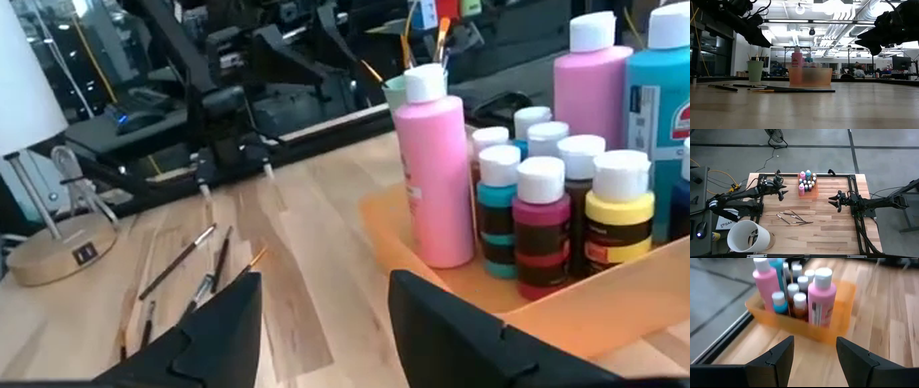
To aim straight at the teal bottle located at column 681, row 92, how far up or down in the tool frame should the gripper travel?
Up by 3.2 centimetres.

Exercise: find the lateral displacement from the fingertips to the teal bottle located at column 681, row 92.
Right by 23.6 centimetres.

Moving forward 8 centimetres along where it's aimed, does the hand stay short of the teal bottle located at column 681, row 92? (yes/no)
Yes.

